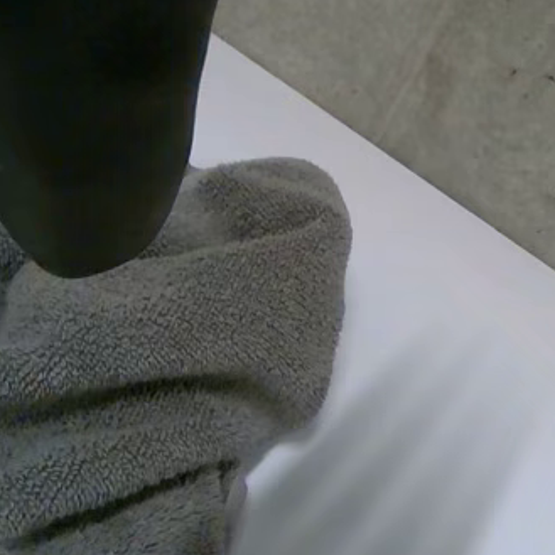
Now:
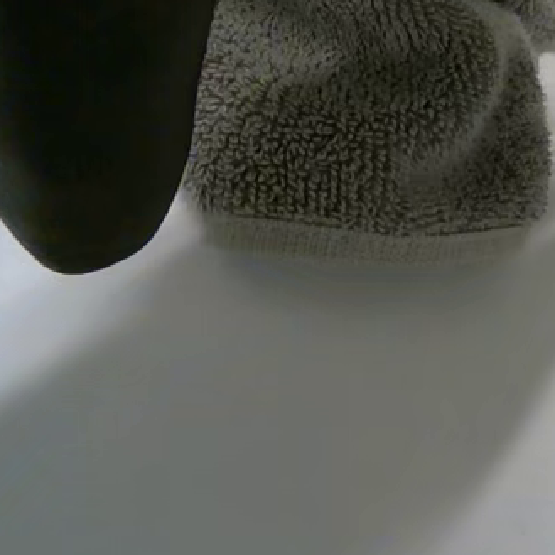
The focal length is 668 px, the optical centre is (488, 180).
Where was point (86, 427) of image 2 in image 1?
out of view
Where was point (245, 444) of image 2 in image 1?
out of view
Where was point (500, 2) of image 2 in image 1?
[188, 479]
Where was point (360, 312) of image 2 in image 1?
out of view
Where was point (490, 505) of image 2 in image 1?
out of view
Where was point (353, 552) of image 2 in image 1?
out of view
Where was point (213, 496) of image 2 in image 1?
out of view
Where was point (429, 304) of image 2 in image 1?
out of view
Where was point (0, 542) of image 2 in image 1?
out of view
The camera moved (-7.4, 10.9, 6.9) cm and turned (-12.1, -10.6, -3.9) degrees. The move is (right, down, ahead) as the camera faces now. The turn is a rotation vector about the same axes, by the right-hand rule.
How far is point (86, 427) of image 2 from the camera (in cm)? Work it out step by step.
Match in image 1: out of view, so can't triangulate
Depth ≈ 11.3 cm
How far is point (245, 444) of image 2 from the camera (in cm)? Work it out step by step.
Match in image 1: out of view, so can't triangulate
Depth ≈ 12.2 cm
